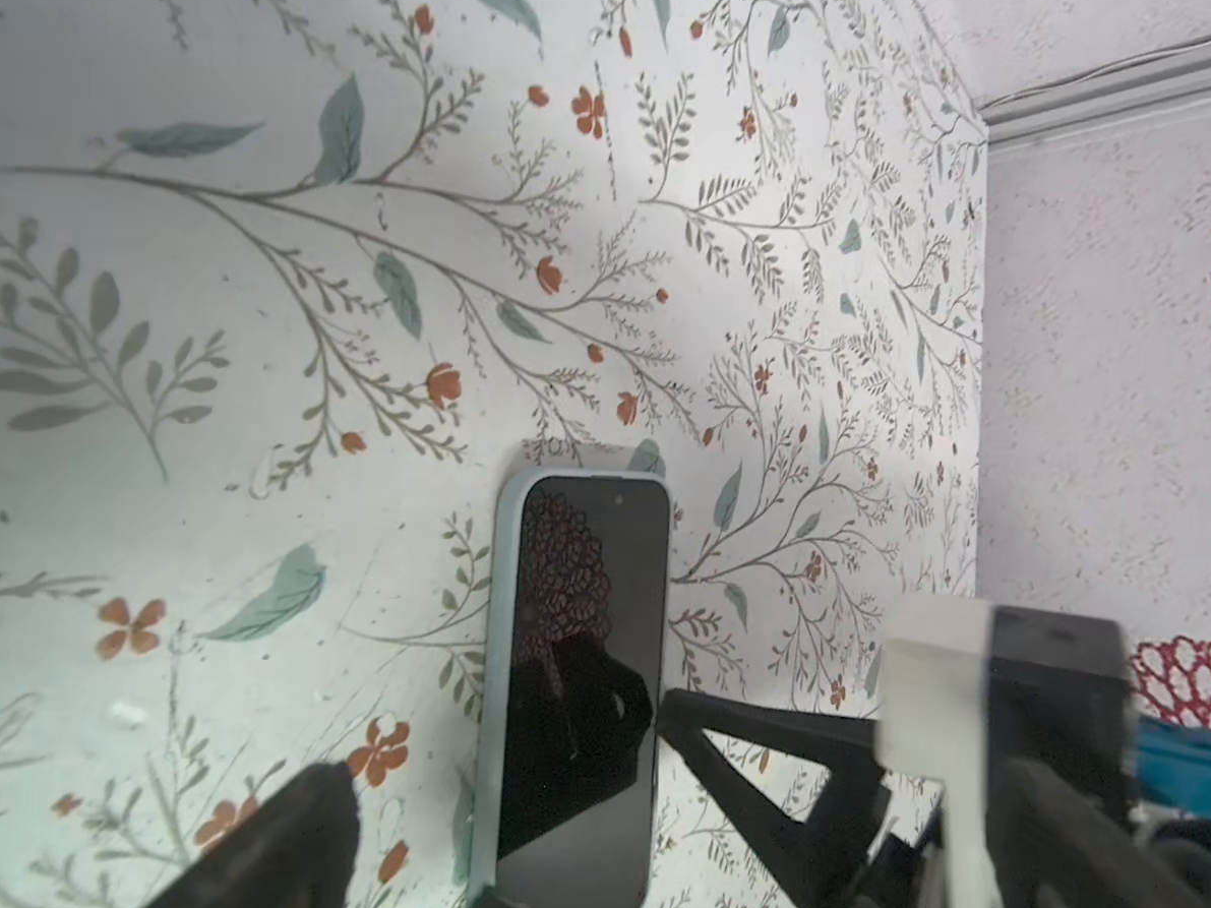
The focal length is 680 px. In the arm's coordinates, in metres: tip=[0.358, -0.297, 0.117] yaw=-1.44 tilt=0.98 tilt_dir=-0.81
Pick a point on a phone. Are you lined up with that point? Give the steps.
Phone: at (579, 587)
Going straight down, the gripper lands at: (297, 648)
Gap right in the picture ~ 0.085 m
Gap up in the picture ~ 0.002 m
Picture right, in the arm's axes = (cos(yaw), sin(yaw)) = (cos(-1.44), sin(-1.44)) = (0.130, -0.991)
Picture up, in the arm's axes = (-sin(yaw), cos(yaw)) = (0.991, 0.130)
Move = gap right * picture right + gap up * picture up = 0.085 * (0.130, -0.991) + 0.002 * (0.991, 0.130) = (0.013, -0.084) m
Target = tip + move = (0.358, -0.297) + (0.013, -0.084) = (0.371, -0.381) m
Distance to move = sqrt(0.013**2 + (-0.084)**2) = 0.085 m
Lined up (within 0.02 m)? 0.085 >= 0.02, so no
